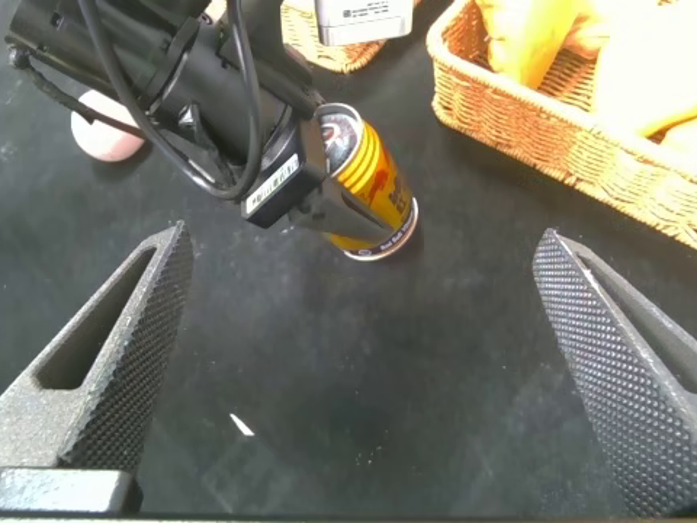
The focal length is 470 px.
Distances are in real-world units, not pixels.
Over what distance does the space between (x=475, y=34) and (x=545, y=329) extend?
228 millimetres

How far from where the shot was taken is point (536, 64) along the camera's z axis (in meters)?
0.343

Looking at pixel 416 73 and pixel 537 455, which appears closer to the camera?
pixel 537 455

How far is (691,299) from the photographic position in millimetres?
289

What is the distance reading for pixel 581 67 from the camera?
0.370 metres

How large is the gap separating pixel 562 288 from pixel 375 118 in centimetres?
30.8

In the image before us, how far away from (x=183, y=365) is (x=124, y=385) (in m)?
0.280

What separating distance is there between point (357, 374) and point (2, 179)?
0.441 meters

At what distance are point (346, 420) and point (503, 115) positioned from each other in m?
0.230

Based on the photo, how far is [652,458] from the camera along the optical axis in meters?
0.086

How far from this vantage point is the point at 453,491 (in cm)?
27.8

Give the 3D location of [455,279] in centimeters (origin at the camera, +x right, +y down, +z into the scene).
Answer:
(7.3, 1.3, 32.9)

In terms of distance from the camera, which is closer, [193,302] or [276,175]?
[276,175]

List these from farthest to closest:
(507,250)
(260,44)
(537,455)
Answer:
(507,250) > (537,455) > (260,44)

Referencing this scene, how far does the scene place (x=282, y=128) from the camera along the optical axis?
236 millimetres

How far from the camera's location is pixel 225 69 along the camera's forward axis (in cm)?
21.4

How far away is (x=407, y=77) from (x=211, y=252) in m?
0.223

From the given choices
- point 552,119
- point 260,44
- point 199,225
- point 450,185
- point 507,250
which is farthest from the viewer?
point 199,225

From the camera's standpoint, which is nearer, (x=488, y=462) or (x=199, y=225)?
(x=488, y=462)

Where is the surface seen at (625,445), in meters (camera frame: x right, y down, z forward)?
(0.054, 0.036, 0.094)

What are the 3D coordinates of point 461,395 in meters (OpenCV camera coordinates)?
(0.070, 0.084, 0.298)

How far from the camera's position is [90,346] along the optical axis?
92mm

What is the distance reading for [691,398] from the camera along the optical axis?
82 mm
